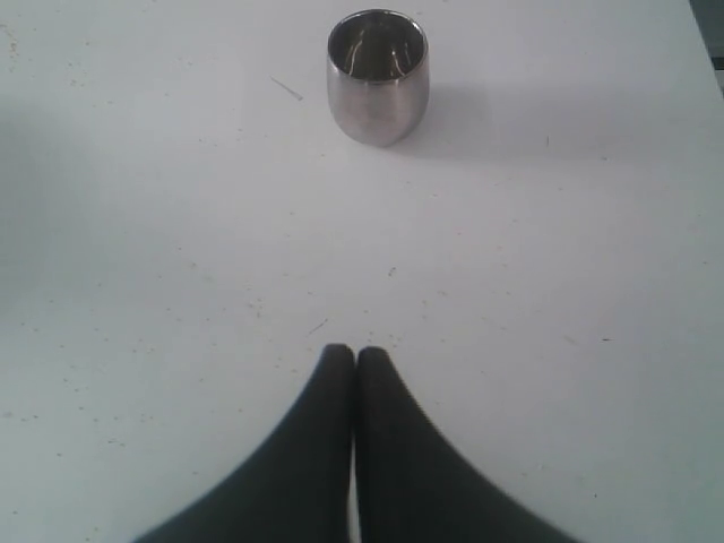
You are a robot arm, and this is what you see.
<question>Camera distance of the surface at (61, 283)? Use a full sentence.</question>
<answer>In this image, the depth of the surface at (61, 283) is roughly 15.6 in.</answer>
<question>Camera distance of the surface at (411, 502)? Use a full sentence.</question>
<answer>In this image, the depth of the surface at (411, 502) is roughly 2.6 in.</answer>
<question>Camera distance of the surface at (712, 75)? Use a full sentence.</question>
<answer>In this image, the depth of the surface at (712, 75) is roughly 16.9 in.</answer>
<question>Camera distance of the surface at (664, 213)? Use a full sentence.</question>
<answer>In this image, the depth of the surface at (664, 213) is roughly 15.0 in.</answer>
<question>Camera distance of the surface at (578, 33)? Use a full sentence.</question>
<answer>In this image, the depth of the surface at (578, 33) is roughly 18.2 in.</answer>
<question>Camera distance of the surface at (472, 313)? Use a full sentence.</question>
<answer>In this image, the depth of the surface at (472, 313) is roughly 14.2 in.</answer>
